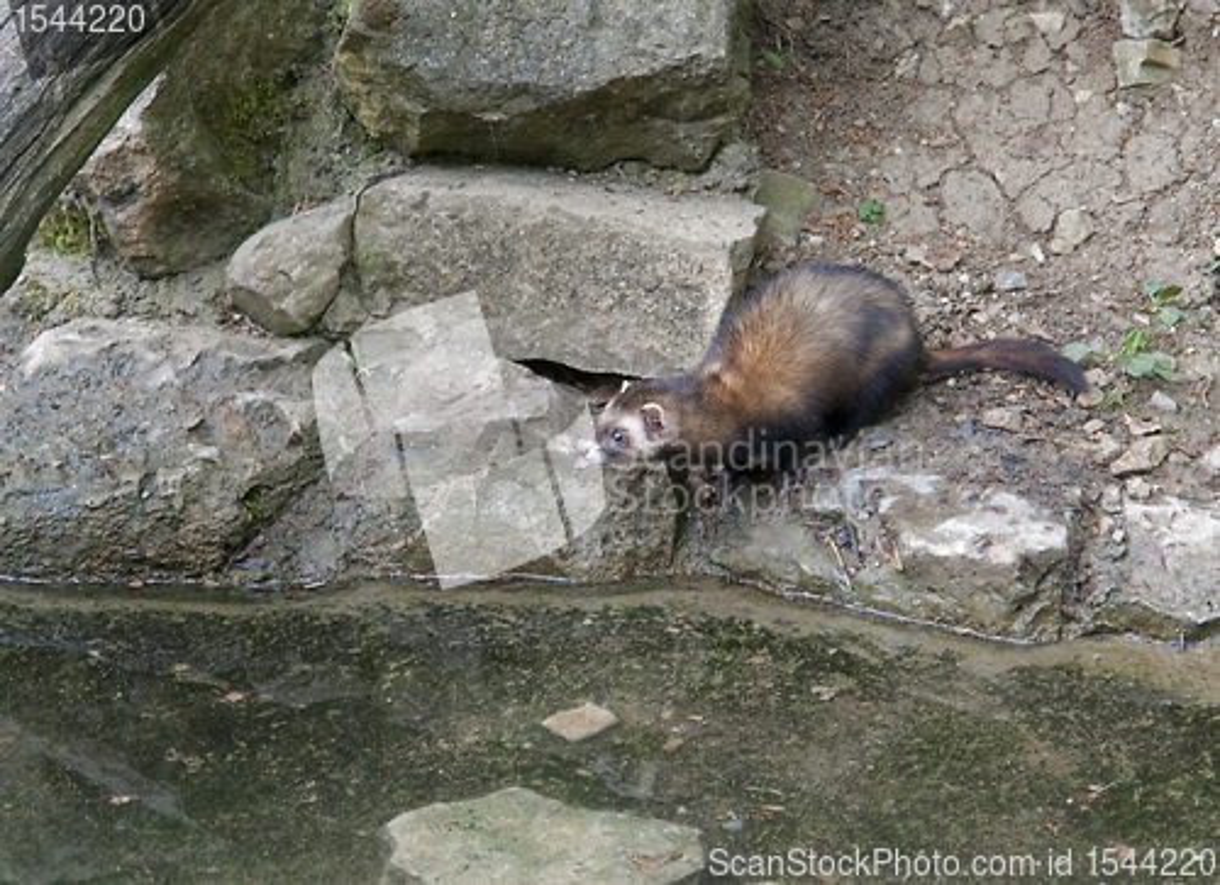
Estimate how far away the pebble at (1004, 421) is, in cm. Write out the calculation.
Edge pixels: (980, 416), (1023, 421)
Actual size ≈ 14.0 cm
Size in pixels = sqrt((1023 - 980)^2 + (421 - 416)^2) = 43 px
Focal length ≈ 1320 px
Distance from the camera = focal length * actual size / size in pixels = 1320 * 14.0 / 43 = 429.8 cm
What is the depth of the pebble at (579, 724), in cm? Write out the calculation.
Edge pixels: (550, 732), (610, 710)
Actual size ≈ 16.7 cm
Size in pixels = sqrt((610 - 550)^2 + (732 - 710)^2) = 64 px
Distance from the camera = focal length * actual size / size in pixels = 1320 * 16.7 / 64 = 344.4 cm
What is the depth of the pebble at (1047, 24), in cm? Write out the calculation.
Edge pixels: (1029, 15), (1065, 15)
Actual size ≈ 13.8 cm
Size in pixels = 1065 - 1029 = 36 px
Distance from the camera = focal length * actual size / size in pixels = 1320 * 13.8 / 36 = 506.0 cm
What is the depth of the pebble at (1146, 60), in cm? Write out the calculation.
Edge pixels: (1113, 57), (1180, 57)
Actual size ≈ 25.1 cm
Size in pixels = 1180 - 1113 = 67 px
Distance from the camera = focal length * actual size / size in pixels = 1320 * 25.1 / 67 = 494.5 cm
